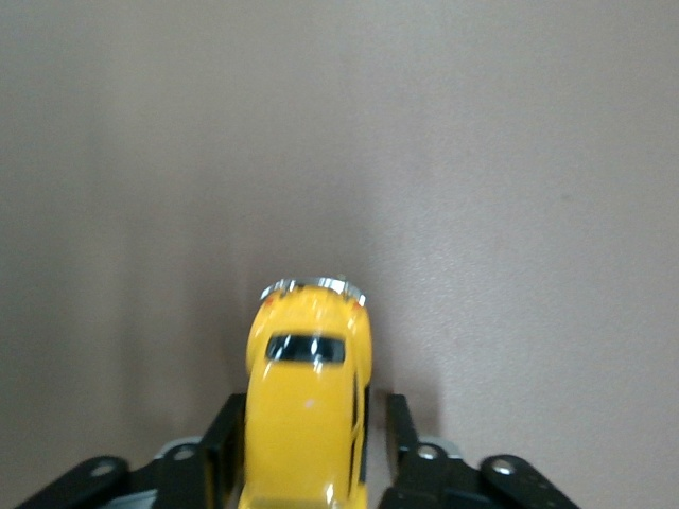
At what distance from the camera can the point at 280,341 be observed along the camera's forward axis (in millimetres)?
122

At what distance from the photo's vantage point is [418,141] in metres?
0.171

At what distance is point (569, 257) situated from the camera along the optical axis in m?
0.166

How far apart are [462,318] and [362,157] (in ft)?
0.254

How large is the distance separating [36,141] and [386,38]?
6.11 inches

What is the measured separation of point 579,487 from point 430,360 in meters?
0.076

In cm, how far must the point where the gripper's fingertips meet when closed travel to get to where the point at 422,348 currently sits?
5.0

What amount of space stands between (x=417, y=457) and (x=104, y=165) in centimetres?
16.4

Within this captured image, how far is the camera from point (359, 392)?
125 millimetres

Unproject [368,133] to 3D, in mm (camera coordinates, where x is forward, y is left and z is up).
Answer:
(171, -11, 53)

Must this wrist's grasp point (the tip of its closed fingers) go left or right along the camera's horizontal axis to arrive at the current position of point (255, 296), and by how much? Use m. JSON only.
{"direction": "left", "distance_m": 0.025}

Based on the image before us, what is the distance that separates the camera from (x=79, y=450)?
164 millimetres

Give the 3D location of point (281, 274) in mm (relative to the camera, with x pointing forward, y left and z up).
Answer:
(167, 25, -6)

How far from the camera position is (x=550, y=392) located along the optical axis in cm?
16.3

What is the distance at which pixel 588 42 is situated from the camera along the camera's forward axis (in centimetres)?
17.2

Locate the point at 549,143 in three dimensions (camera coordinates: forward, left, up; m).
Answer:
(0.170, -0.086, 0.048)

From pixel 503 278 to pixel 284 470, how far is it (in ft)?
0.358

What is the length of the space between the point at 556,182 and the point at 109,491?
184mm

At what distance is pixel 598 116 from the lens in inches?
6.70

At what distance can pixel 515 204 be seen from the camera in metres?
0.168

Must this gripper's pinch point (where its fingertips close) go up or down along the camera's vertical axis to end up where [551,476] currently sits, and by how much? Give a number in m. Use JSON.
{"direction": "down", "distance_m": 0.023}

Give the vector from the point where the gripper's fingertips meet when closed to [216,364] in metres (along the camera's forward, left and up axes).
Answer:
(0.001, 0.040, 0.020)
